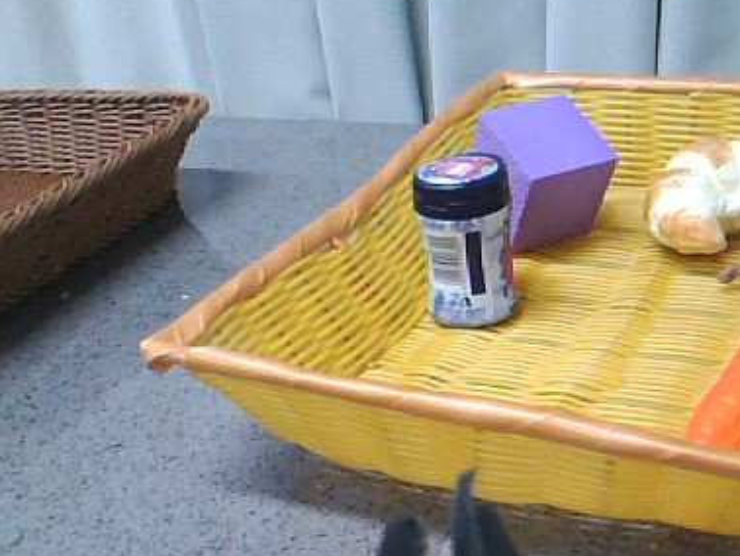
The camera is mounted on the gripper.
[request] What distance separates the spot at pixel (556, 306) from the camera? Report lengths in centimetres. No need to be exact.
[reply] about 50 centimetres
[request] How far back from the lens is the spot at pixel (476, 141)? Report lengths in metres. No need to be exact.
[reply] about 0.56 metres
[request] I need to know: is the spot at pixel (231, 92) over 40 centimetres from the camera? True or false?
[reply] true
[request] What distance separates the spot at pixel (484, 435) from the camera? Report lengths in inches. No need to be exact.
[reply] about 13 inches
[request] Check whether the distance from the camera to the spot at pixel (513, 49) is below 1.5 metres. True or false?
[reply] true
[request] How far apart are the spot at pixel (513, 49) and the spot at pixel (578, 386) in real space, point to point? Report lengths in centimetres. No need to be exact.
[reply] about 44 centimetres
